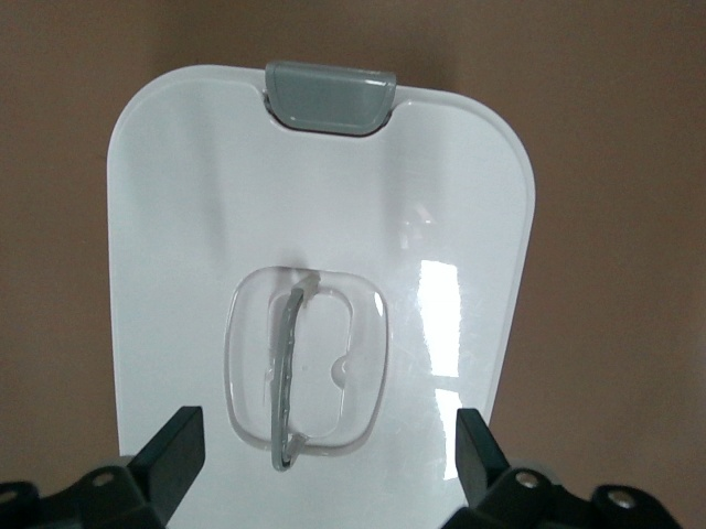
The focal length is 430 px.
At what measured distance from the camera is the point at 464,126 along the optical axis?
8.51 inches

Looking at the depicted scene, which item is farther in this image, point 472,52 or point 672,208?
point 672,208

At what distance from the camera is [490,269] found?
0.786 ft

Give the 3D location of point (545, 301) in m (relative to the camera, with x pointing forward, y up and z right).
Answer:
(0.402, -0.030, 0.179)

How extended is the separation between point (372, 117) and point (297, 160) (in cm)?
4.4

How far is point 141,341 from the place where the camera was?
0.25m

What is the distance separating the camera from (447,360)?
257 mm

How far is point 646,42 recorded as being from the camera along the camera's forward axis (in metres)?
0.34

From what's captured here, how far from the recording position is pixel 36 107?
0.35 meters

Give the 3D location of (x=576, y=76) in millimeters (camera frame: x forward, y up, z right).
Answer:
(351, 160, 182)

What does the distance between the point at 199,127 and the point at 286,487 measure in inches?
9.12

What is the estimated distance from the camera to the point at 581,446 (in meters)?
0.45

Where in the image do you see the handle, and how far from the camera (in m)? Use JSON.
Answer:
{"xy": [289, 376], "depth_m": 0.253}

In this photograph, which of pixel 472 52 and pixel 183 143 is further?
pixel 472 52

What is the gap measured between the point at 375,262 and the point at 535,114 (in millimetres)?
224

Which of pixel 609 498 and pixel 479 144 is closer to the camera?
pixel 609 498

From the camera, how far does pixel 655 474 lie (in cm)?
45.5

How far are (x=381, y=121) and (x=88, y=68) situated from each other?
283 mm
